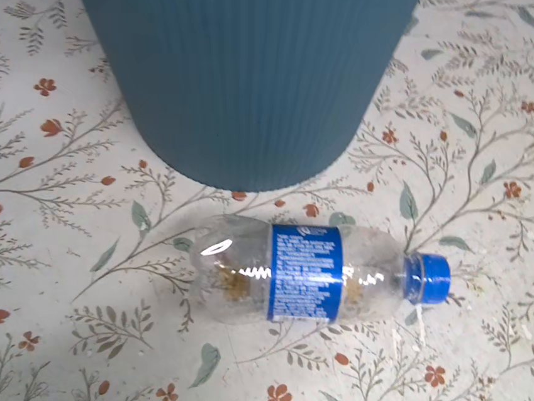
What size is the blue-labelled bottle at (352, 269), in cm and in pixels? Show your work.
True span ≈ 15.3 cm
Edge pixels: (195, 269), (449, 269)
Span in the image = 449 − 195 = 254 px
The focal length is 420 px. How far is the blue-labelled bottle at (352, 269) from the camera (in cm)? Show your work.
Depth = focal length × true span / span in the image = 420 × 15.3 / 254 = 25.3 cm
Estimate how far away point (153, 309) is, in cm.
28.0
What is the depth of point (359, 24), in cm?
19.8
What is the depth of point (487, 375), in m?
0.282
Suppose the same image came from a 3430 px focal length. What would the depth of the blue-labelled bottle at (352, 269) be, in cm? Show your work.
Depth = focal length × true span / span in the image = 3430 × 15.3 / 254 = 206.6 cm
